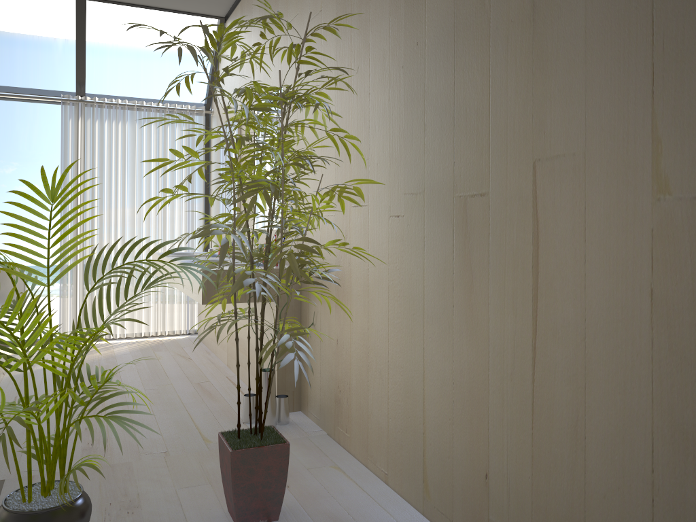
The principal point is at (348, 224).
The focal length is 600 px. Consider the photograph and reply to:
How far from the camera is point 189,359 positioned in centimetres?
453

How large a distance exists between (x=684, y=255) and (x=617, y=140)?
298 millimetres

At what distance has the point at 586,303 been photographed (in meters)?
1.41

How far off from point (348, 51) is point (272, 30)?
86 cm

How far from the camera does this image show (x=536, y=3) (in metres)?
1.58

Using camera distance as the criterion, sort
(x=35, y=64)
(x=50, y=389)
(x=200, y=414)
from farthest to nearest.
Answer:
(x=35, y=64)
(x=50, y=389)
(x=200, y=414)

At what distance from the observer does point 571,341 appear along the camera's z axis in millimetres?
1456

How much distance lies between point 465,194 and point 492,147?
0.19 meters

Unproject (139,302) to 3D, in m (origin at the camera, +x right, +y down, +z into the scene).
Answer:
(-1.83, 0.68, 5.27)

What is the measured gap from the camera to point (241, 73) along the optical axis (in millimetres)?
4536

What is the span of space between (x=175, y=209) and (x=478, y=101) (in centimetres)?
407

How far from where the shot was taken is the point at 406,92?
87.0 inches

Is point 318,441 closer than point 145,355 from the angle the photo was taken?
Yes

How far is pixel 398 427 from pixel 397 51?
1.41m

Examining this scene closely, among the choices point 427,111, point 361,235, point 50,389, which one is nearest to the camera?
point 427,111

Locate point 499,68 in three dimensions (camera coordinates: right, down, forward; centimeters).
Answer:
(43, -45, 172)

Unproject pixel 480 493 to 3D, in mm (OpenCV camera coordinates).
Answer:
(393, 796, 1781)

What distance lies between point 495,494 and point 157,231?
4243 millimetres

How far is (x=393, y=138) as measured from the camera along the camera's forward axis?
2300 millimetres

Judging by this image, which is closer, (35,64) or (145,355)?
(145,355)

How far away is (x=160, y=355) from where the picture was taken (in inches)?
184

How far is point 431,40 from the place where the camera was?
205cm

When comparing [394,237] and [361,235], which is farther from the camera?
[361,235]
